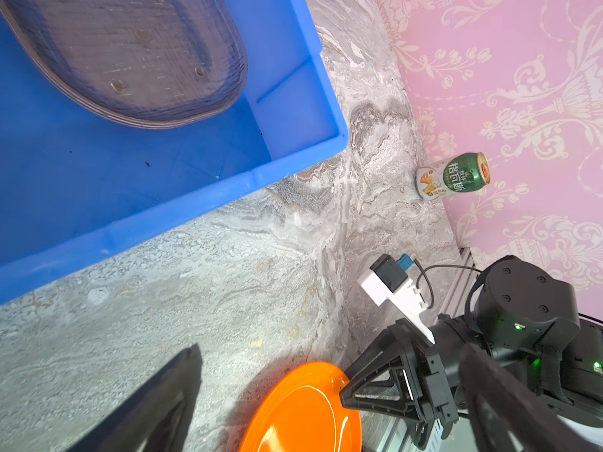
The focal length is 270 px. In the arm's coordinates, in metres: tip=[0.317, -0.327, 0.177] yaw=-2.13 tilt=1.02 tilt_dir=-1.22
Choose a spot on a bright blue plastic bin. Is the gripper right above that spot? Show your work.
Bright blue plastic bin: at (63, 186)
Where the gripper would land: (171, 322)
Error right in the image: about -0.074 m
Error up in the image: about 0.081 m
Image right, in the arm's axes = (cos(yaw), sin(yaw)) = (cos(-2.13), sin(-2.13)) = (-0.531, -0.848)
Image up, in the arm's axes = (-sin(yaw), cos(yaw)) = (0.848, -0.531)
Move = error right * image right + error up * image up = -0.074 * (-0.531, -0.848) + 0.081 * (0.848, -0.531) = (0.108, 0.020) m
Target = tip + move = (0.317, -0.327) + (0.108, 0.020) = (0.425, -0.307) m
Distance to move = sqrt(0.108^2 + 0.020^2) = 0.110 m
Lined up (within 0.02 m)? 0.110 >= 0.02, so no
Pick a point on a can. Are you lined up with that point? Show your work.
Can: at (451, 176)
Where the gripper would land: (171, 322)
Error right in the image: about 0.390 m
Error up in the image: about 0.191 m
Image right, in the arm's axes = (cos(yaw), sin(yaw)) = (cos(-2.13), sin(-2.13)) = (-0.531, -0.848)
Image up, in the arm's axes = (-sin(yaw), cos(yaw)) = (0.848, -0.531)
Move = error right * image right + error up * image up = 0.390 * (-0.531, -0.848) + 0.191 * (0.848, -0.531) = (-0.045, -0.432) m
Target = tip + move = (0.317, -0.327) + (-0.045, -0.432) = (0.272, -0.759) m
Distance to move = sqrt((-0.045)^2 + (-0.432)^2) = 0.434 m
Lined up (within 0.02 m)? 0.434 >= 0.02, so no
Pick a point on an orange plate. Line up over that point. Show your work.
Orange plate: at (302, 420)
Where the gripper would land: (171, 322)
Error right in the image: about 0.125 m
Error up in the image: about -0.093 m
Image right, in the arm's axes = (cos(yaw), sin(yaw)) = (cos(-2.13), sin(-2.13)) = (-0.531, -0.848)
Image up, in the arm's axes = (-sin(yaw), cos(yaw)) = (0.848, -0.531)
Move = error right * image right + error up * image up = 0.125 * (-0.531, -0.848) + (-0.093) * (0.848, -0.531) = (-0.145, -0.057) m
Target = tip + move = (0.317, -0.327) + (-0.145, -0.057) = (0.172, -0.384) m
Distance to move = sqrt((-0.145)^2 + (-0.057)^2) = 0.156 m
Lined up to begin with (within 0.02 m)? 0.156 >= 0.02, so no
